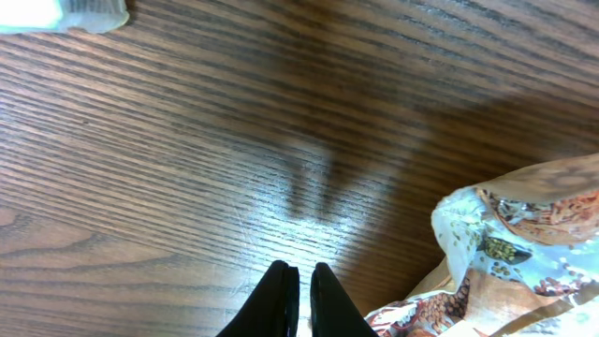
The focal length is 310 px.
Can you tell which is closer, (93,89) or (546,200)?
(546,200)

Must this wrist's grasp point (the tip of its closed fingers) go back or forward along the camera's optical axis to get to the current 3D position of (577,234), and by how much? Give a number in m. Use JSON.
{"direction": "back", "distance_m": 0.030}

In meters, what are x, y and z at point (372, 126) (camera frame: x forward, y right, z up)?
(0.089, 0.021, 0.012)

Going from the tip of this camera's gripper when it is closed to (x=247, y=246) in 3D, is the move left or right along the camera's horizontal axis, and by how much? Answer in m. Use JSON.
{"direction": "left", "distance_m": 0.019}

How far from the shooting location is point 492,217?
0.250 feet

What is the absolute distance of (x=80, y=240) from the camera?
12.4 centimetres

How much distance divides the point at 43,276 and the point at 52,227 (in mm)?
35

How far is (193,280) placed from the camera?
129 millimetres

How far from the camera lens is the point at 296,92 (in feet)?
0.282

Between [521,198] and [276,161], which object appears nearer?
[521,198]

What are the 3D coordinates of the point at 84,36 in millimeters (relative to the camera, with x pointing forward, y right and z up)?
(84, -61, 37)

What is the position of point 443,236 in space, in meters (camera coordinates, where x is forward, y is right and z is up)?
(0.090, 0.042, -0.020)

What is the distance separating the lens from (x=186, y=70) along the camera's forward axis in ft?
0.282

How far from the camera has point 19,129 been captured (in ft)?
0.332

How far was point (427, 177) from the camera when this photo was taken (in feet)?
0.311

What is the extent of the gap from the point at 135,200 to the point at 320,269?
0.240 feet

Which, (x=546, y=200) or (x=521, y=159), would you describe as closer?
(x=546, y=200)

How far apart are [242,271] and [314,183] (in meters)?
0.052

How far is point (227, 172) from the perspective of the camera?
0.333 feet

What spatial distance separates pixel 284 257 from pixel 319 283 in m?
0.042

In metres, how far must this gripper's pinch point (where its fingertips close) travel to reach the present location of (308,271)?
0.026

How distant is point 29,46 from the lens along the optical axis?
0.087 m

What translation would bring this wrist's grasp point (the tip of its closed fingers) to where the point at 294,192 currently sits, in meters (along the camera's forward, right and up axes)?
(0.007, -0.001, 0.026)

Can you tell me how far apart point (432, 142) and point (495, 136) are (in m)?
0.017

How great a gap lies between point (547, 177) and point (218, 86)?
0.093 meters
